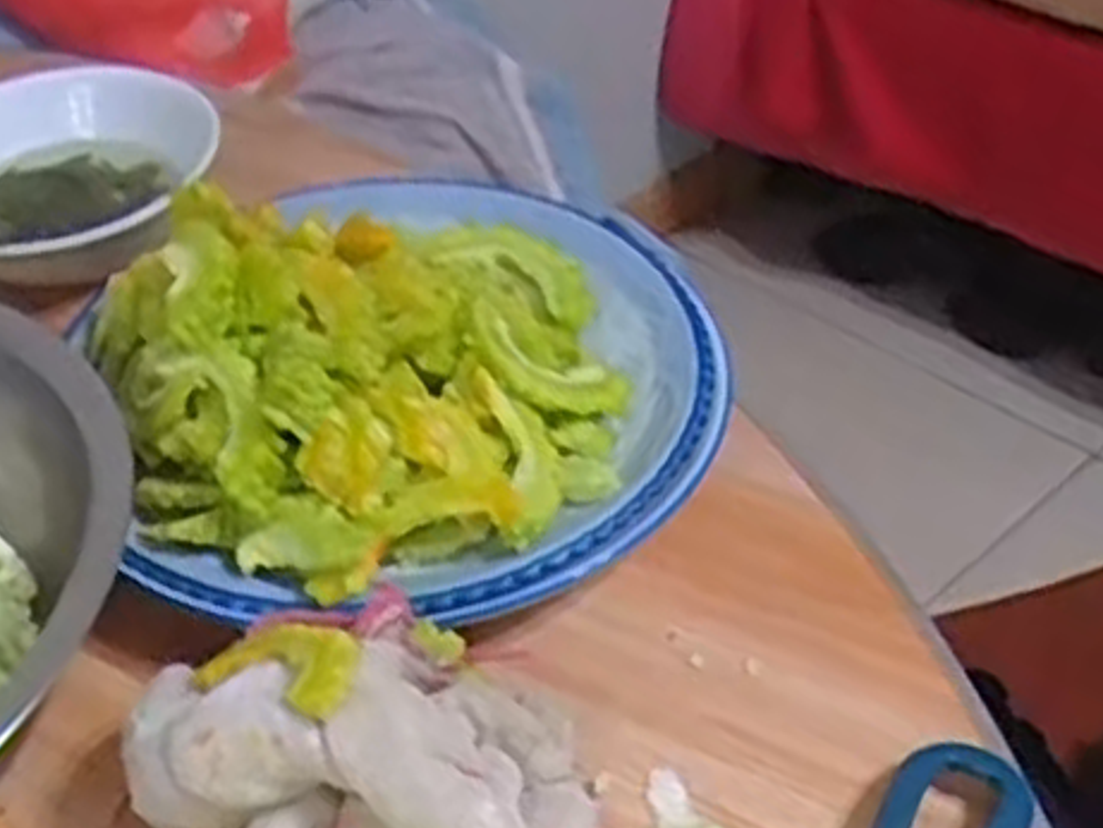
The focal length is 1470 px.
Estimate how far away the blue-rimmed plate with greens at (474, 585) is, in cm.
53.0
